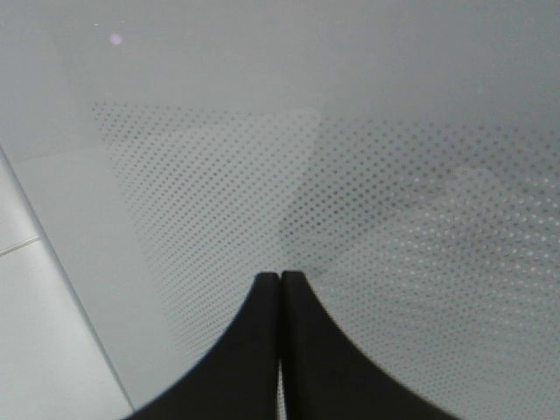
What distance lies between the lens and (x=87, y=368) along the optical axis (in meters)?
0.257

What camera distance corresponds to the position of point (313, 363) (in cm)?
7.4

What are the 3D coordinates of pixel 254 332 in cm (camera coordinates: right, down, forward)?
(-0.5, 2.8, 8.6)

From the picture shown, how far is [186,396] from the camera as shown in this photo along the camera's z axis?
64 millimetres

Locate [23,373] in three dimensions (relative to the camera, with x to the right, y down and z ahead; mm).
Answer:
(-149, 106, 254)

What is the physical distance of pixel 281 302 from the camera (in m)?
0.100

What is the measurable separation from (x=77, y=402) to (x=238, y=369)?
219mm

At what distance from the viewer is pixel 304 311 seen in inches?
3.68

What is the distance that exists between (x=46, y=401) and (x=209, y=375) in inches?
8.93

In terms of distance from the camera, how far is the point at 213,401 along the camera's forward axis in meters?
0.063

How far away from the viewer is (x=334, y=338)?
0.279ft

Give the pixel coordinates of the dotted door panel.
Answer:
(367, 174)

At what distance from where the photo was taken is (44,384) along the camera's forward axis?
250 mm

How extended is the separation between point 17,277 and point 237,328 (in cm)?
29.5
